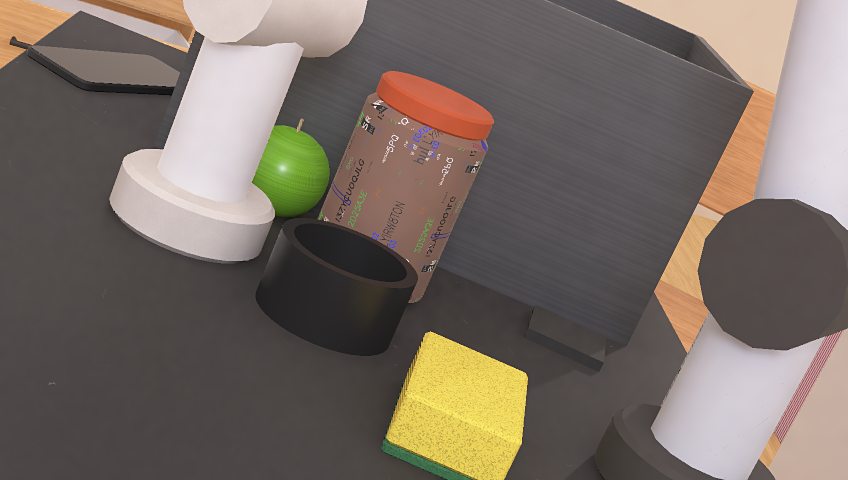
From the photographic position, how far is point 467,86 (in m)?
1.006

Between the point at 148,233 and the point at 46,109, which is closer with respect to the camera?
the point at 148,233

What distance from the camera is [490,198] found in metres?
1.028

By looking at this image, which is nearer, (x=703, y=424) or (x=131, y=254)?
(x=703, y=424)

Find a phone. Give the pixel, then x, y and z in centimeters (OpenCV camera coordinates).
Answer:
[107,70], at (-27.1, -14.5, 114.9)

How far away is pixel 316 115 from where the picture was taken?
102.0cm

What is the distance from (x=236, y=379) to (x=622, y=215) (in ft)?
1.324

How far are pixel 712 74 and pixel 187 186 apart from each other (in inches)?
15.60

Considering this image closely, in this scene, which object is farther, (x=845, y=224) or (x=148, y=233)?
(x=148, y=233)

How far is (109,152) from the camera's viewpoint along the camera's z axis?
3.222 feet

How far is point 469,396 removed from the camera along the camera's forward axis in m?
0.732

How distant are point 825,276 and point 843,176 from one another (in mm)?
57

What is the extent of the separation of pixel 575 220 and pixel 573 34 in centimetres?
14.2

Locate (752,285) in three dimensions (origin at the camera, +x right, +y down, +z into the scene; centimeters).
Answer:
(18.0, 2.5, 73.8)

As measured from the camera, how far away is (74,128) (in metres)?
1.000

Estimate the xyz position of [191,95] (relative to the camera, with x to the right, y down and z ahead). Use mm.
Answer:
(-148, -92, 855)

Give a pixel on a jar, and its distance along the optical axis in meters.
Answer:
(409,169), 0.880 meters

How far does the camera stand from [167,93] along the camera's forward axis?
3.877 feet

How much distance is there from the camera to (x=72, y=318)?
0.713 metres
